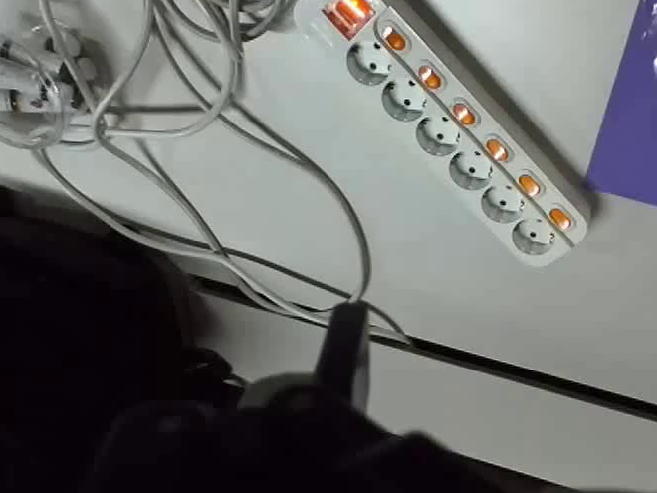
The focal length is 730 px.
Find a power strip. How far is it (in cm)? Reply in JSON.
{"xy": [354, 16], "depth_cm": 58.6}
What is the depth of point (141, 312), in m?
0.825
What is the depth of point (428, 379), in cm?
84.7
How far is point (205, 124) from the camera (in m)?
0.698
